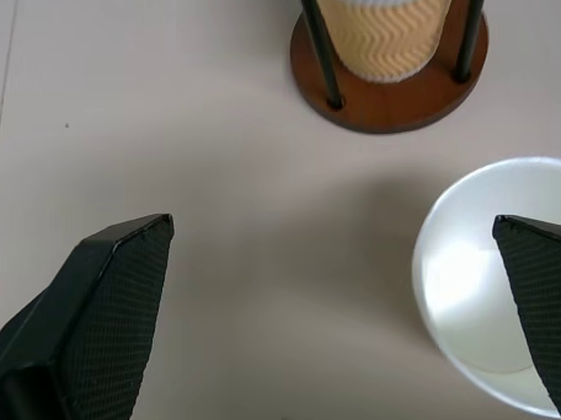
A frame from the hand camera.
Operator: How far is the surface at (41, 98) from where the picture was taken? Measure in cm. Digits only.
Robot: 31
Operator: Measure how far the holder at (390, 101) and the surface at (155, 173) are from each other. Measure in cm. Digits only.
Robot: 14
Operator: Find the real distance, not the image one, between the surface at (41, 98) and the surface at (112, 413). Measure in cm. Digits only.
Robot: 29
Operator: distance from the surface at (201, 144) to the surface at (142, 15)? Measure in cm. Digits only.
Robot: 11
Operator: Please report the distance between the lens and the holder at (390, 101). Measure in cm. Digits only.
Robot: 25
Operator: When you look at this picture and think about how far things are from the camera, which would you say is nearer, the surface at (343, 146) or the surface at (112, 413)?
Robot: surface at (112, 413)
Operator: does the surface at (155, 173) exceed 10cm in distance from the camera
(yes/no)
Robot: Yes
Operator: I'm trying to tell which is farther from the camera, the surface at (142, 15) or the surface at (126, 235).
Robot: surface at (142, 15)
